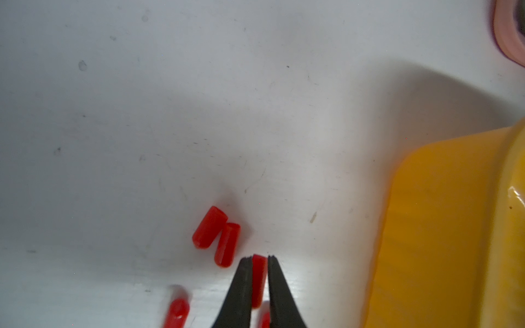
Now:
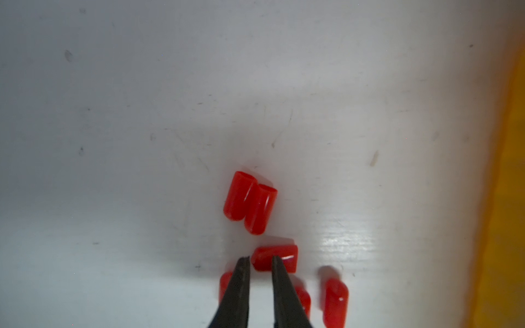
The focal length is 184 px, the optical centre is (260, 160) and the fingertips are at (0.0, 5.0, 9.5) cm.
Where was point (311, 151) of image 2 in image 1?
[272, 202]
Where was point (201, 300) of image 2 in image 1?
out of view
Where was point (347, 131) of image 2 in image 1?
[299, 194]
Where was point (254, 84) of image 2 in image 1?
[241, 142]
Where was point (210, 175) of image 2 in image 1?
[187, 204]
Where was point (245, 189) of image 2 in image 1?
[216, 222]
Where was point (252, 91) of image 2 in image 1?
[239, 146]
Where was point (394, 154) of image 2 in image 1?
[326, 217]
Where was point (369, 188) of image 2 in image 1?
[306, 239]
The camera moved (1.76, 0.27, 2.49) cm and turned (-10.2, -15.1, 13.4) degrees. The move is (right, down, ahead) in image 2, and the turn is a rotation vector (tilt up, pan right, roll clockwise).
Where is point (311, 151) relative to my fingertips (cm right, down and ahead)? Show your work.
Match in image 1: (272, 202)
Lens distortion: small, but non-square pixels can throw off triangulation
Estimated depth ≈ 9.3 cm
Right of the camera = (x − centre x) × depth / focal length = (311 − 260) × 9.3 / 184 = 2.6 cm
Down from the camera = (y − centre y) × depth / focal length = (151 − 160) × 9.3 / 184 = -0.5 cm
Offset = (right, down, depth) − fingertips = (2.6, -0.5, 9.3) − (0.0, 5.0, 9.5) = (2.6, -5.5, -0.2) cm
Between the fingers? no
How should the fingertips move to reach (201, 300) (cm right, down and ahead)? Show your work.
Match in image 1: out of view, so can't triangulate
Estimated depth ≈ 10.9 cm
Right of the camera ≈ -3.5 cm
Down from the camera ≈ 7.8 cm
Offset = (right, down, depth) − fingertips = (-3.5, 7.8, 10.9) − (0.0, 5.0, 9.5) = (-3.5, 2.8, 1.4) cm
Between the fingers? no
